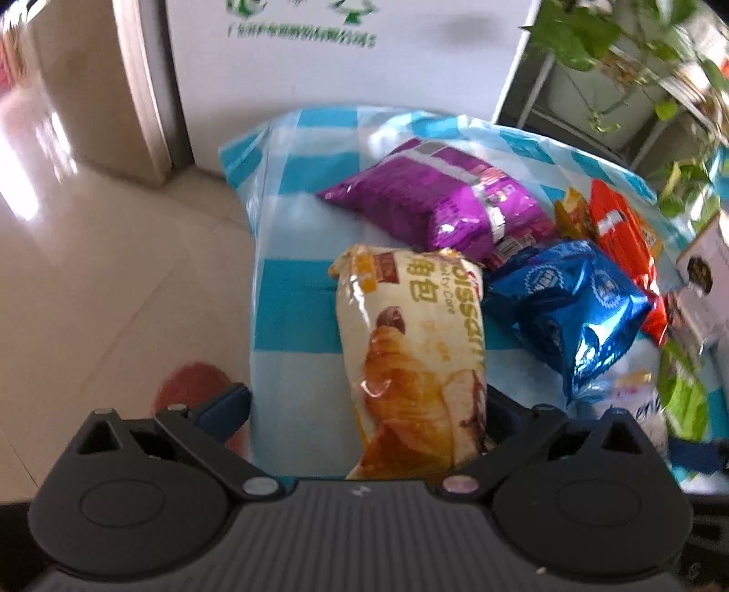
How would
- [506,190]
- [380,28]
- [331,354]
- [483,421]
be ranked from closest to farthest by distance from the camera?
1. [483,421]
2. [331,354]
3. [506,190]
4. [380,28]

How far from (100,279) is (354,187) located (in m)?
0.56

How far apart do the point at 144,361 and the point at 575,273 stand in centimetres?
52.6

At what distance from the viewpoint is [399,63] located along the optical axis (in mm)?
313

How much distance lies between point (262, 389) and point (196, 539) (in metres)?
0.10

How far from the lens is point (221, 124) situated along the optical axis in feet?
1.62

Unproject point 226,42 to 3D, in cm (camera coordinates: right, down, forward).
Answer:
(-19.5, -38.1, 35.1)

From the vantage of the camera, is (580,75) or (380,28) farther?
(580,75)

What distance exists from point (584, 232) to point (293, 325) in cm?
19.3

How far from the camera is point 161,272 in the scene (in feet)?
1.67

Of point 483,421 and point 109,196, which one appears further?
point 109,196

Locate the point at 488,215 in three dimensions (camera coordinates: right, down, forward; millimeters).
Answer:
(70, -49, 173)

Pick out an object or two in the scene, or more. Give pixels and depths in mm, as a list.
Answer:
- crinkled blue foil bag [579, 313]: 131 mm
- croissant packet [410, 345]: 110 mm
- orange-red packet [624, 241]: 156 mm
- purple foil bag [437, 205]: 162 mm
- tabletop [296, 328]: 162 mm

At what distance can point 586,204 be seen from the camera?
0.20 m

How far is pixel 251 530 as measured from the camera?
1.81 inches

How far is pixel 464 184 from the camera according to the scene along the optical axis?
0.17m

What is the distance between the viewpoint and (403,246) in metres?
0.19

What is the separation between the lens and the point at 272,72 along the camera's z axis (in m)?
0.38
